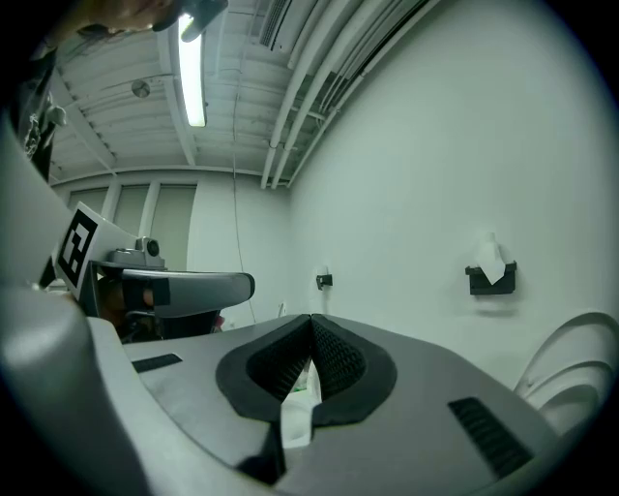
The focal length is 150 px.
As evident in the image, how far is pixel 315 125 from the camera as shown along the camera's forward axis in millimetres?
1603

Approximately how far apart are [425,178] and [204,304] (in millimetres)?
841

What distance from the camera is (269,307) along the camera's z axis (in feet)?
6.856

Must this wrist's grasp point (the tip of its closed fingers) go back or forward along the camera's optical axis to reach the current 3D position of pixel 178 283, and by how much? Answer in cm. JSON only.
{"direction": "back", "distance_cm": 3.1}

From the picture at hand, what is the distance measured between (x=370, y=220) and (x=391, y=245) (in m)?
0.218

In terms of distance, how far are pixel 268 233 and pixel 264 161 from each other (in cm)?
123.7

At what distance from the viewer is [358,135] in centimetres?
93.8

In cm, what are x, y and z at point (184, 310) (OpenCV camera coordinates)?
(-8.6, 4.4, 7.6)

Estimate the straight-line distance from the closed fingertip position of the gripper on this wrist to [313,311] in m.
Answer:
1.277

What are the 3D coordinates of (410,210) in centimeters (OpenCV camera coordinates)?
(49.2, -17.0, 62.8)

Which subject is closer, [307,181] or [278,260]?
[307,181]

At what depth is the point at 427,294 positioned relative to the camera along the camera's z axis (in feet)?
1.758

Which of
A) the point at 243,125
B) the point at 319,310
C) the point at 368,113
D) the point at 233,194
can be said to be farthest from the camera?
the point at 233,194

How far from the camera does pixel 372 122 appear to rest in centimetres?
79.5

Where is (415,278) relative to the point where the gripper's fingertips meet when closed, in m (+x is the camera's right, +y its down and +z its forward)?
(0.504, 0.104, 0.491)

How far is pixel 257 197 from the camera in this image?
7.679 ft

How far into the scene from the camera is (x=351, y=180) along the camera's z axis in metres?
1.043

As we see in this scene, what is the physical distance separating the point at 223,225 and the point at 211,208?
347 mm

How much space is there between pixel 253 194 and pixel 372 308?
2.373 meters

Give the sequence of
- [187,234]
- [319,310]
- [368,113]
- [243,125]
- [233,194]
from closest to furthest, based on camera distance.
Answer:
[368,113] → [319,310] → [243,125] → [187,234] → [233,194]

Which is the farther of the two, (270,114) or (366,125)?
(270,114)

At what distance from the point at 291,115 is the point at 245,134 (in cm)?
69.6

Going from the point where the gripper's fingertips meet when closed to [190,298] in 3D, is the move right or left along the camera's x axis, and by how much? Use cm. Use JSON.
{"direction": "left", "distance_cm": 7.5}

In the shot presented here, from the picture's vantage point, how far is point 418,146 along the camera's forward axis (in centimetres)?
54.8

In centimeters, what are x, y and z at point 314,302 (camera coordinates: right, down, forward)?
(4.1, 52.5, 128.6)

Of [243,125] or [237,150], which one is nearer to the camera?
[243,125]

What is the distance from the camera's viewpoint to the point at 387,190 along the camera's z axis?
752 mm
